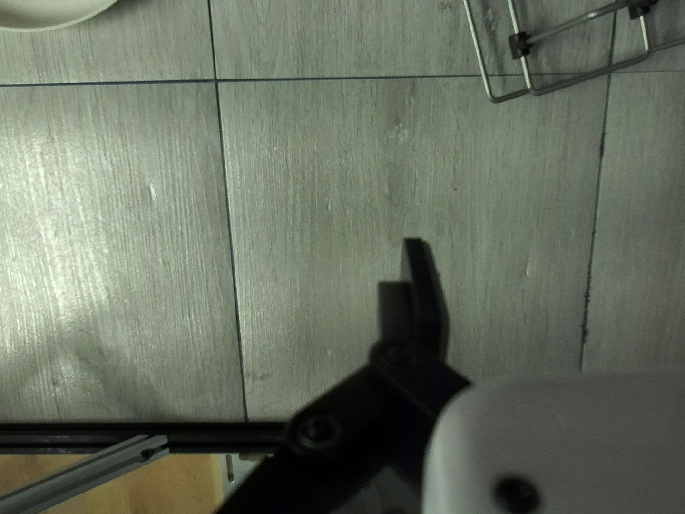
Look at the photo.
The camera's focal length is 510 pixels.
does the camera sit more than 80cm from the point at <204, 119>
No
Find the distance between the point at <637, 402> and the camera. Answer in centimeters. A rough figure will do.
Approximately 8cm
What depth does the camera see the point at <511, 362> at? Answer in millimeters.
Approximately 460mm
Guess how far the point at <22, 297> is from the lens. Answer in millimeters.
Approximately 475mm
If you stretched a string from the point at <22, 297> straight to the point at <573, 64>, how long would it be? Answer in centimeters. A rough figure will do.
Approximately 51cm
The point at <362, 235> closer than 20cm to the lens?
No
